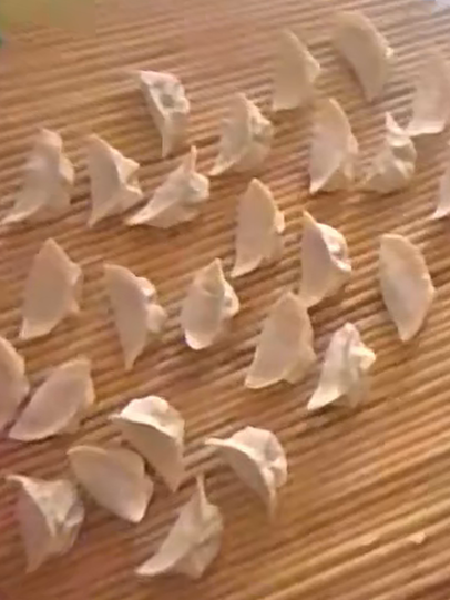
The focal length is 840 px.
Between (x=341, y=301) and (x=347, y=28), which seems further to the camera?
(x=347, y=28)

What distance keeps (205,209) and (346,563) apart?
0.798ft

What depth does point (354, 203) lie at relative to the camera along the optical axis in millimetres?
579

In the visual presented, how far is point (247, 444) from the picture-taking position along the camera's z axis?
0.520m

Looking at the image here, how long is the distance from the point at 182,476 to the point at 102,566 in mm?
71

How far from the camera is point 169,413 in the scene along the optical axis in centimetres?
53.2

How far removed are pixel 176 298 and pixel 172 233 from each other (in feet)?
0.166

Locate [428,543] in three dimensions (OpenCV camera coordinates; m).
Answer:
(0.124, 0.147, 0.517)

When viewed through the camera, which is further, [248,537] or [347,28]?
[347,28]

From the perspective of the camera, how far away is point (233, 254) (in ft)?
1.848

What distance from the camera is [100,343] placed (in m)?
0.547

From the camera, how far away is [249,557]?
0.530 meters

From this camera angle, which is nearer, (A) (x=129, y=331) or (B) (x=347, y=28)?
(A) (x=129, y=331)

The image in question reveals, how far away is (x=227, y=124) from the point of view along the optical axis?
1.897 feet

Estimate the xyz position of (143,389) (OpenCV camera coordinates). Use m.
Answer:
(-0.051, 0.056, 0.547)

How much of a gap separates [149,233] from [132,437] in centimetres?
13.5

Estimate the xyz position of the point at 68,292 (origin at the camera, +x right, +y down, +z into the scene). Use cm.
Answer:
(-9.9, -0.6, 54.6)

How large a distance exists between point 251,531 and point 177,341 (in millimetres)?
126

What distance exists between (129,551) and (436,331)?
240 mm

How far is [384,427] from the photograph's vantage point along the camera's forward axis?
1.776 ft

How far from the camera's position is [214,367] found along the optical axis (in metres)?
0.552
